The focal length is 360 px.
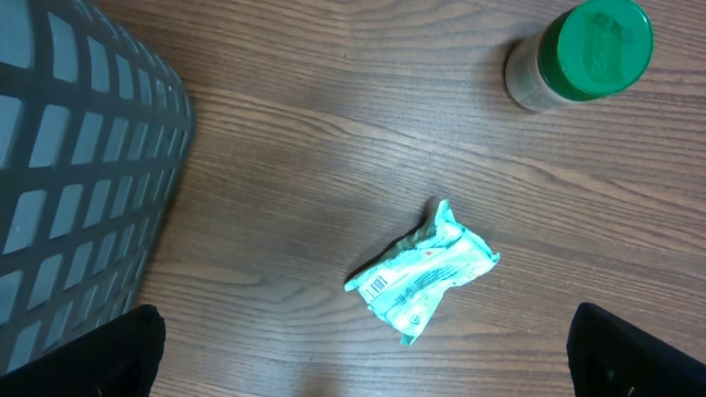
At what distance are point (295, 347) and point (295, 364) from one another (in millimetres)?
18

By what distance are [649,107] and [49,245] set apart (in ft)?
1.489

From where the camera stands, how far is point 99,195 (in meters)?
0.187

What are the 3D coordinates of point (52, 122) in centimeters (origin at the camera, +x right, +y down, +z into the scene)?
(-11.7, -3.0, 13.8)

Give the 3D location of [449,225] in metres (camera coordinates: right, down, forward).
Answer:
(0.080, 0.022, 0.302)

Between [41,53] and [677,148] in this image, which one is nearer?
[41,53]

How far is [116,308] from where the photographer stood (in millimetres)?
273

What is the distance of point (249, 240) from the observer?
0.337 meters

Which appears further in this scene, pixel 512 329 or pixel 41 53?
pixel 512 329

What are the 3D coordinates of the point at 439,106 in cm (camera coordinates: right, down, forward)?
(7.7, -8.4, 32.4)

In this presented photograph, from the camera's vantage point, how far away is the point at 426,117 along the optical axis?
1.065 ft

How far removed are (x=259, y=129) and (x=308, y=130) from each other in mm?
44

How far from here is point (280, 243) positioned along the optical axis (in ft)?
1.108

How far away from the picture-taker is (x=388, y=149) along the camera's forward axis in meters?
0.328

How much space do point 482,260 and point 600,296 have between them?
0.472 feet

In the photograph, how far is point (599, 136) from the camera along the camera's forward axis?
0.328 meters

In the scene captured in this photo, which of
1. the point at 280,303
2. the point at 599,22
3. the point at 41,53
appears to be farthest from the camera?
the point at 280,303

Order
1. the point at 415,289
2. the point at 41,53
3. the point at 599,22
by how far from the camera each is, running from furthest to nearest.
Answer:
the point at 415,289 > the point at 599,22 > the point at 41,53

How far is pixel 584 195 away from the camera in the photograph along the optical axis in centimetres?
33.5

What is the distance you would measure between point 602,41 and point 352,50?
0.188 meters

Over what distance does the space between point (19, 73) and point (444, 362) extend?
14.59 inches

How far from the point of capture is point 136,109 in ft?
0.640

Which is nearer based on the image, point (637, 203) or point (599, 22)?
point (599, 22)
